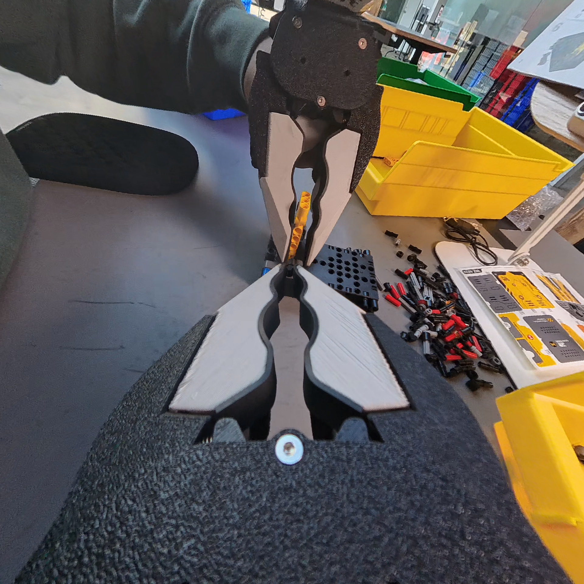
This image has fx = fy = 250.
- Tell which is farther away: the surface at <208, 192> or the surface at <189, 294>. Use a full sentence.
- As for the surface at <208, 192> and the surface at <189, 294>, the farther away is the surface at <208, 192>.
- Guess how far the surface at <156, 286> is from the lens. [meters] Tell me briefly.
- The surface at <156, 286> is at a depth of 0.201 m.
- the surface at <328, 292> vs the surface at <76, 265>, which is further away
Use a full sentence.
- Comparing the surface at <76, 265> and the surface at <328, 292>, the more distant object is the surface at <76, 265>.
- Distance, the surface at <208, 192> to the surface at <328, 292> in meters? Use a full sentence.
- From the surface at <208, 192> to the surface at <328, 292> it is 0.247 m.
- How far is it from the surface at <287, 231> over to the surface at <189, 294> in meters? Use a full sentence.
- Measured point to point, the surface at <287, 231> and the surface at <189, 294> are 0.097 m apart.
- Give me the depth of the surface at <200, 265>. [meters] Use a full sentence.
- Measured from the camera, the surface at <200, 265> is 0.224 m away.
